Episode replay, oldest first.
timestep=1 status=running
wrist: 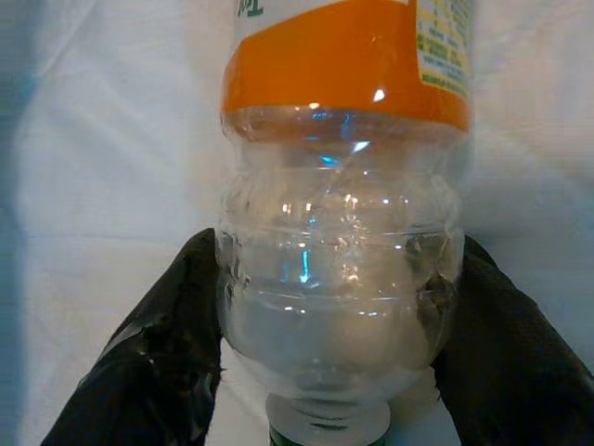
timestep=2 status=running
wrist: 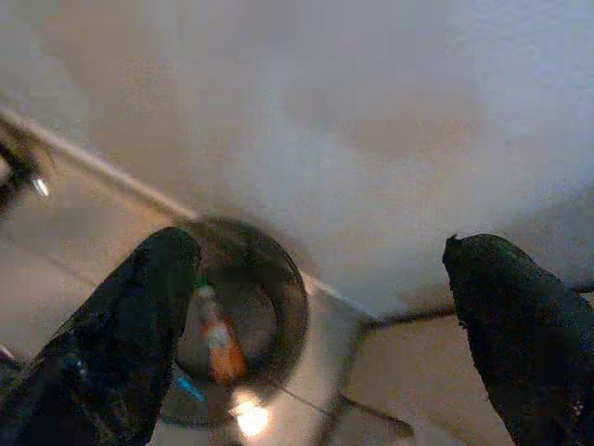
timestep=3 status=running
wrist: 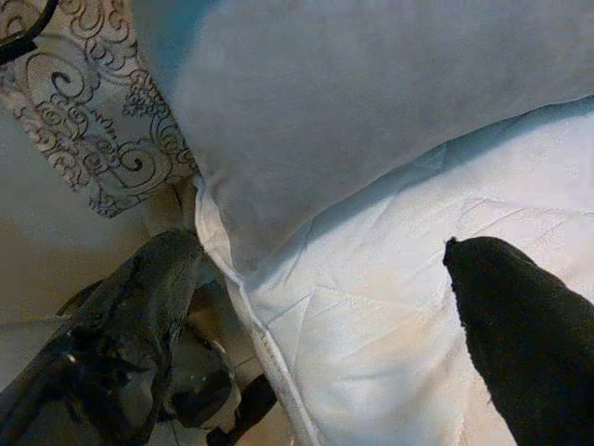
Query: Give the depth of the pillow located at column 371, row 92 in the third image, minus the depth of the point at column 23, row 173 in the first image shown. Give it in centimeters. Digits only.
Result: 6.7
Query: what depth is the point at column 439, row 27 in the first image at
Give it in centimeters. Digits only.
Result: 6.5
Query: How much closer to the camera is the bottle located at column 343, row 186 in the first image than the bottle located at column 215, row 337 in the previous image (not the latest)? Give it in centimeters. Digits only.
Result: 56.4
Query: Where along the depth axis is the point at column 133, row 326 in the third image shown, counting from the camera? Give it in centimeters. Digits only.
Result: 6.7
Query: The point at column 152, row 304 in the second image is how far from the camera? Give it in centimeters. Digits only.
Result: 7.2
